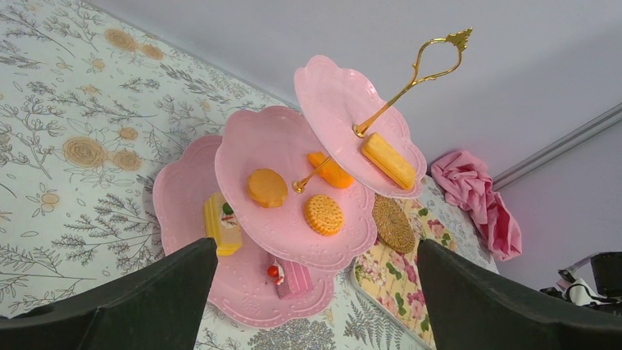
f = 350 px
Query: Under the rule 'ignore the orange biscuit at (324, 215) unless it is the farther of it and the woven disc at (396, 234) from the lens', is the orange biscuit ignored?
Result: yes
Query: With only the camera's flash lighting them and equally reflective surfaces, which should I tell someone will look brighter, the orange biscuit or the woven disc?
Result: the orange biscuit
